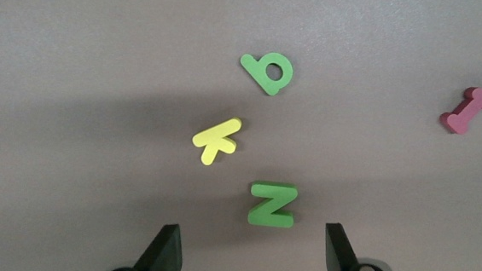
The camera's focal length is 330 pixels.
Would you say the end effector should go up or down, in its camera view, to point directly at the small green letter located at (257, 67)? up
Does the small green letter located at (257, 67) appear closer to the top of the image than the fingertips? yes
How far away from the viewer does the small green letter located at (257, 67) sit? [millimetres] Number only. 210
